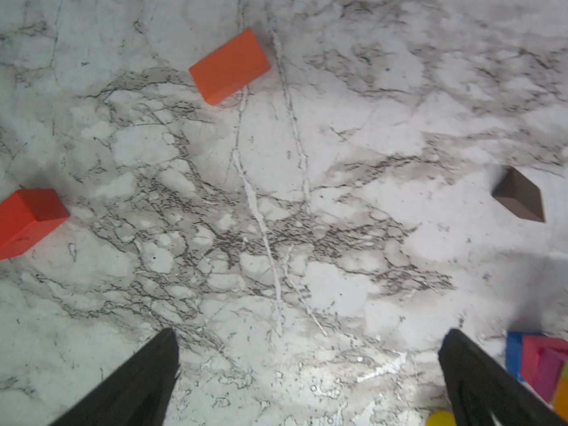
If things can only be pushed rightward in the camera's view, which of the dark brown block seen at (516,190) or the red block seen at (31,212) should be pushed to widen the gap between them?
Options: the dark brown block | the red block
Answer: the dark brown block
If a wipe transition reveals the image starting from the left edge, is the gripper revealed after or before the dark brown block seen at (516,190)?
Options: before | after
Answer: before
